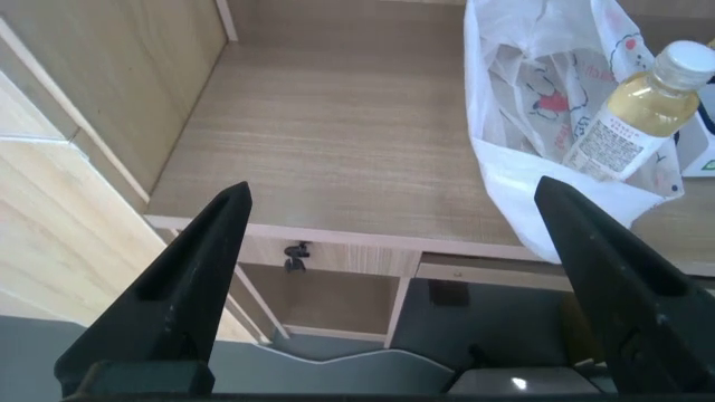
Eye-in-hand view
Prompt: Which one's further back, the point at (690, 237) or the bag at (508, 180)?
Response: point at (690, 237)

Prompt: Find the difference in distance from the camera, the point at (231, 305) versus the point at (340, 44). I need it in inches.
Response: 5.6

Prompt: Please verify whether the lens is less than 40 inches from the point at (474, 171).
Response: Yep

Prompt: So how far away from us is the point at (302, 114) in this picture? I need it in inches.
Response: 19.3

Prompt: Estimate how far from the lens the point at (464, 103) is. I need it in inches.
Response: 20.2

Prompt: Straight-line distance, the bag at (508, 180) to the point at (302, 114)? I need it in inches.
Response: 11.0

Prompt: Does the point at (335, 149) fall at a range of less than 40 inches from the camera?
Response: Yep

